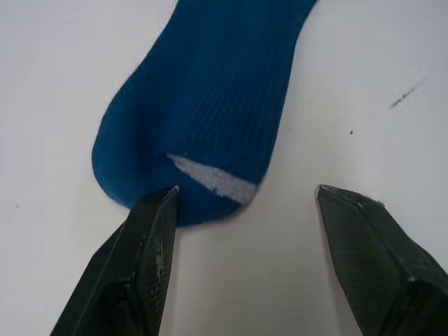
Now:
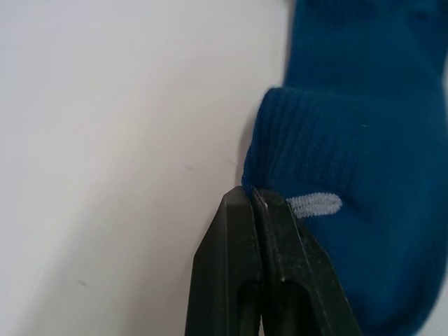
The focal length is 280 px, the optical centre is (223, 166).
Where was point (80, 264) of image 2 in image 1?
[12, 188]
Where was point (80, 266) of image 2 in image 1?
[12, 189]
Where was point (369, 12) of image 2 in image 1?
out of view
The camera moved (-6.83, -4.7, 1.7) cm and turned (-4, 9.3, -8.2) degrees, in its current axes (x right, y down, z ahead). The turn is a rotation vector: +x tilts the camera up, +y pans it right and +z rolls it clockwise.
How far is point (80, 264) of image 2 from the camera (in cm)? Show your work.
Match in image 1: (12, 188)
Lens distortion: small
Without the rotation = (12, 188) rotated by (4, -9.3, 8.2) degrees = (-70, 132)
Parallax in x = -70 − 80 = -150 px
Pixels from centre = -70 − 223 = -293 px
Depth = (focal length × move right − pixels from centre × move ahead) / parallax = (280 × (-6.83) − (-293) × 1.7) / (-150) = (-1912.4 − (-498.1)) / (-150) = -1414.3 / (-150) = 9.4 cm
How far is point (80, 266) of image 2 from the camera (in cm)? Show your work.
Match in image 1: (12, 189)
Lens distortion: small
Without the rotation = (12, 189) rotated by (4, -9.3, 8.2) degrees = (-70, 133)
Parallax in x = -70 − 80 = -150 px
Pixels from centre = -70 − 223 = -293 px
Depth = (focal length × move right − pixels from centre × move ahead) / parallax = (280 × (-6.83) − (-293) × 1.7) / (-150) = (-1912.4 − (-498.1)) / (-150) = -1414.3 / (-150) = 9.4 cm
